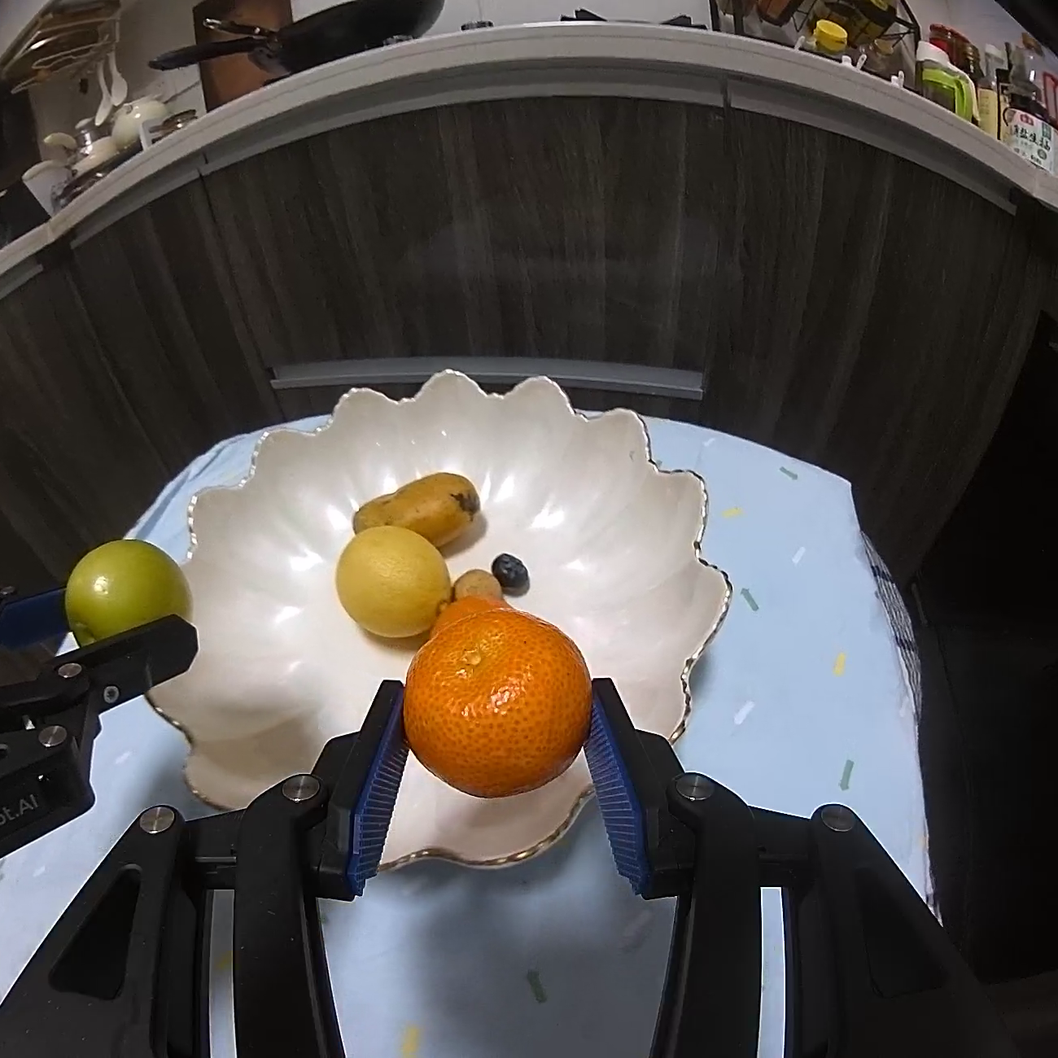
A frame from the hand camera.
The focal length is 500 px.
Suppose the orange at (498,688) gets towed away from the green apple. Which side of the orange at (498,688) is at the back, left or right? left
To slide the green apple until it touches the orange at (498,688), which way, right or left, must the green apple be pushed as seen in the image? right
